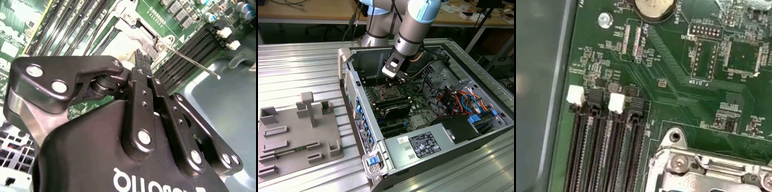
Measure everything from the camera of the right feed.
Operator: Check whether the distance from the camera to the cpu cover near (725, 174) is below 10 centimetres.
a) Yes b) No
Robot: b)
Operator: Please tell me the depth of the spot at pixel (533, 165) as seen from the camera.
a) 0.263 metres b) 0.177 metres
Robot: b)
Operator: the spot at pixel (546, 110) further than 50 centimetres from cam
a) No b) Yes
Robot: a)
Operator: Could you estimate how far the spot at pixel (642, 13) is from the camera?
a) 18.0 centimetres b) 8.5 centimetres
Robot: a)
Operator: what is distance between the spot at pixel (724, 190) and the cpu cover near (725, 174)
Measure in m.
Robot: 0.008 metres
